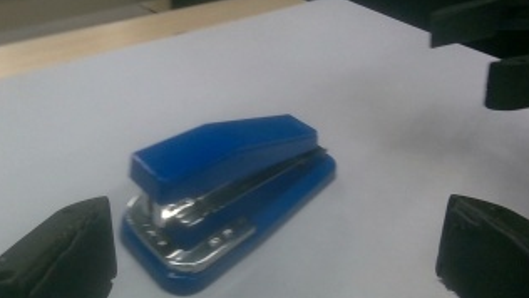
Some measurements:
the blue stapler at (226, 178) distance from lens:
16.5 cm
